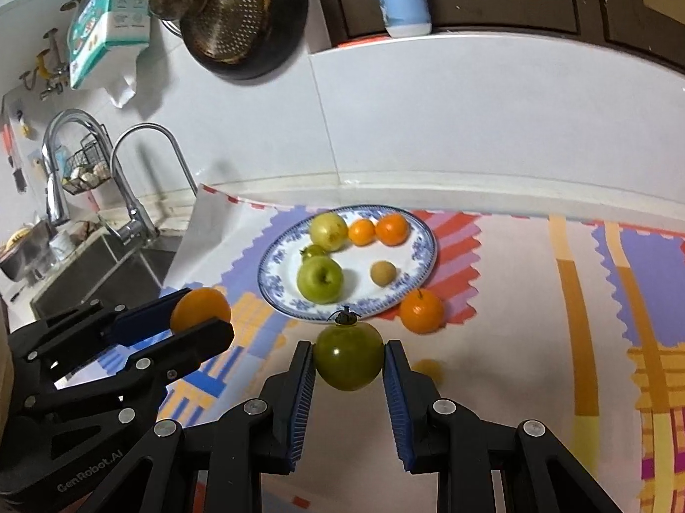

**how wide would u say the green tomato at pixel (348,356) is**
About 27 millimetres.

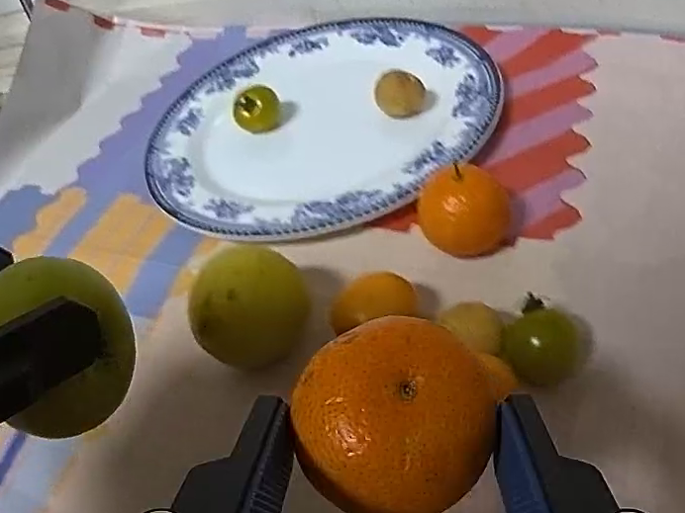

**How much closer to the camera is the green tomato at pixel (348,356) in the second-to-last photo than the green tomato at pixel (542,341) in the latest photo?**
102 millimetres.

